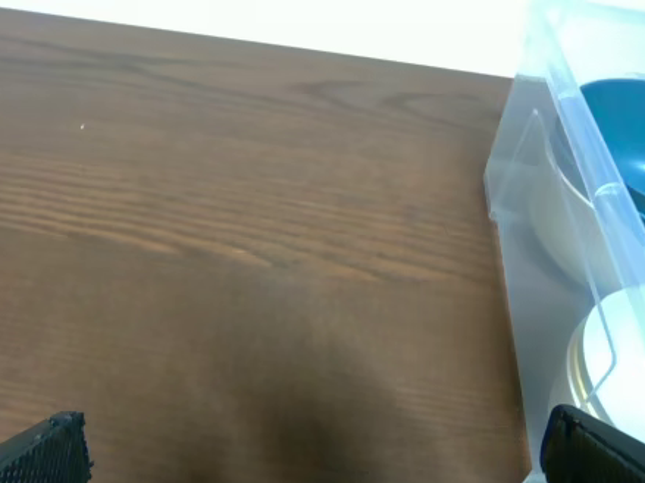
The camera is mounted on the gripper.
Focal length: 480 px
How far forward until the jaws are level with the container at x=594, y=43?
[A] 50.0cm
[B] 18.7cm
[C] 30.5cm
C
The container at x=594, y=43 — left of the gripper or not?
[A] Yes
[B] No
B
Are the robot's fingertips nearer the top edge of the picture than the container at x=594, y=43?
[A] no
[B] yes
A
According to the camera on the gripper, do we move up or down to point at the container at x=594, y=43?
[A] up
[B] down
A
